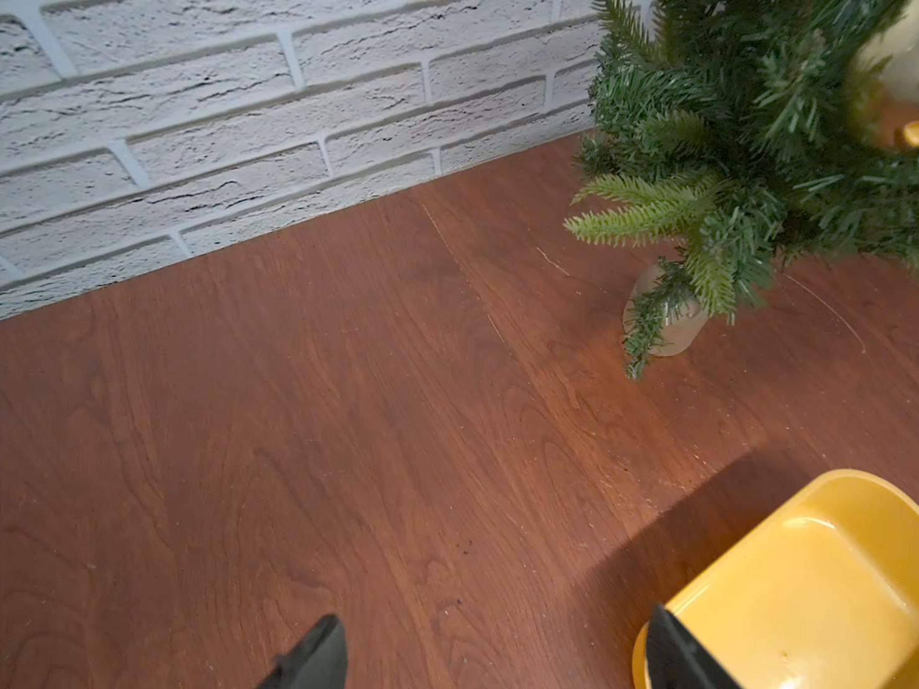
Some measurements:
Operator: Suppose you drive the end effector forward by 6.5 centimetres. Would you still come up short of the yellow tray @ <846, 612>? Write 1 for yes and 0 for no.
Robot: 1
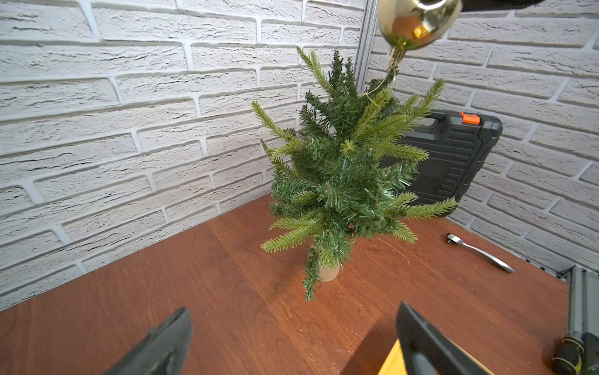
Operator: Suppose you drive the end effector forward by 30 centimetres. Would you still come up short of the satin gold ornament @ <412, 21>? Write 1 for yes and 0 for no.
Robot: 0
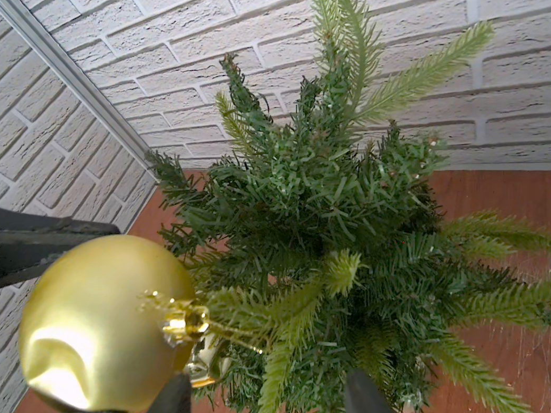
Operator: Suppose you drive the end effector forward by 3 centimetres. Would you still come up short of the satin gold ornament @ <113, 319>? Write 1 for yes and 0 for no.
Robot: 0
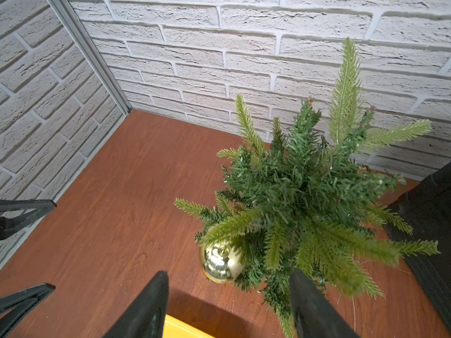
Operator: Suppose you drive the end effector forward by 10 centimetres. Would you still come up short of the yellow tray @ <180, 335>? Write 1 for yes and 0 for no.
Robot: 1
